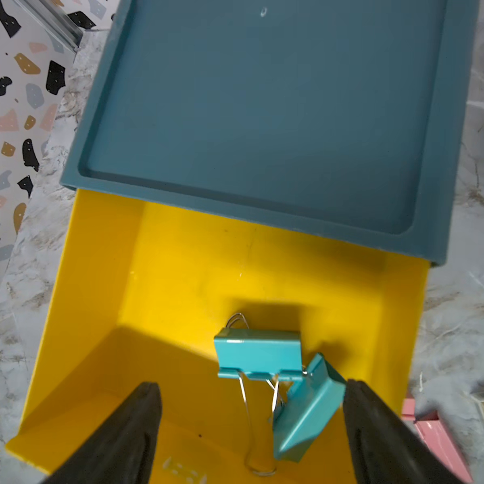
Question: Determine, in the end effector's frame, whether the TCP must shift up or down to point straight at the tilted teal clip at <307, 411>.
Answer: For pointing at the tilted teal clip at <307, 411>, the required vertical shift in gripper coordinates is down.

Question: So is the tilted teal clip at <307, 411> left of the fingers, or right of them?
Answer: To reach the tilted teal clip at <307, 411>, the hand has to go right.

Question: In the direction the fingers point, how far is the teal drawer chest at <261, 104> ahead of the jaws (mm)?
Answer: Along the tool axis, the teal drawer chest at <261, 104> sits beyond the tool tip by 77 millimetres.

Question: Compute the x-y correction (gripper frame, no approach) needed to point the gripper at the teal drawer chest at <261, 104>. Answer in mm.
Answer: To line the gripper up with the teal drawer chest at <261, 104> in its own frame, it should move 3 millimetres right and 84 millimetres up.

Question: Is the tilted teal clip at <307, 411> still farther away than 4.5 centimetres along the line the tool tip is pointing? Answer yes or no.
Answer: No.

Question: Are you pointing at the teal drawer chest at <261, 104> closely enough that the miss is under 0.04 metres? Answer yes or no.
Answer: No.

